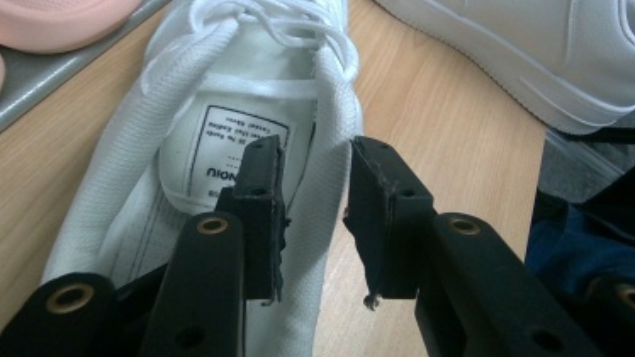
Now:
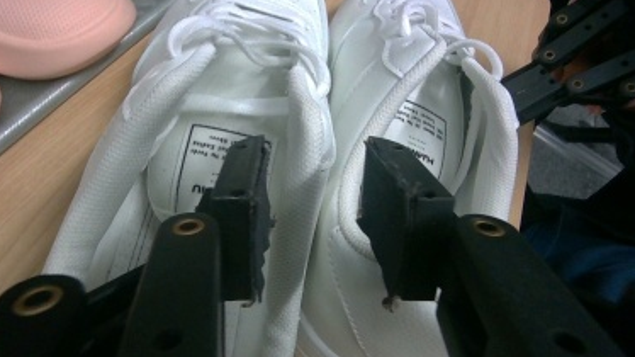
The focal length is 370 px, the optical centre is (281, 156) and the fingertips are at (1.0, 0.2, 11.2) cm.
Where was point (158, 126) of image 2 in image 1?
[178, 103]
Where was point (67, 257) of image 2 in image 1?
[78, 238]
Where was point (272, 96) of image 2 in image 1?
[294, 78]
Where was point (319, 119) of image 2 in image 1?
[352, 102]
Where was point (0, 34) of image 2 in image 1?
[5, 4]
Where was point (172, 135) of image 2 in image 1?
[187, 115]
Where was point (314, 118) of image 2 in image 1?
[348, 101]
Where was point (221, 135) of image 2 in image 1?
[238, 117]
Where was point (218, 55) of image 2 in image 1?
[239, 32]
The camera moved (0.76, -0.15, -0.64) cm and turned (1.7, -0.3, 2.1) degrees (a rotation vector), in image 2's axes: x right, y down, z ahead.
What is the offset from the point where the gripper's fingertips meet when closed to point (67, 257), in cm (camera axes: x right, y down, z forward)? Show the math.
Match in image 1: (78, 238)
Lens distortion: small, but there's too little parallax to triangulate reliably
Estimated depth ≈ 11.5 cm
Right of the camera = (x - centre x) × depth / focal length = (67 - 281) × 11.5 / 370 = -6.7 cm
Down from the camera = (y - centre y) × depth / focal length = (257 - 156) × 11.5 / 370 = 3.1 cm
Offset = (right, down, depth) - fingertips = (-6.7, 3.1, 11.5) - (1.0, 0.2, 11.2) = (-7.7, 2.9, 0.3) cm
Between the fingers? no
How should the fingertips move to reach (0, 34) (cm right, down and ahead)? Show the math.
Match in image 1: (5, 4)
Lens distortion: small
Corrected for the turn = (5, 4) rotated by (-1.7, 0.3, -2.1) degrees = (6, 27)
Shift in y = 27 - 34 = -7 px, too small to triangulate
Estimated depth ≈ 17.9 cm
Right of the camera ≈ -13.8 cm
Down from the camera ≈ -6.0 cm
Offset = (right, down, depth) - fingertips = (-13.8, -6.0, 17.9) - (1.0, 0.2, 11.2) = (-14.8, -6.2, 6.7) cm
Between the fingers? no
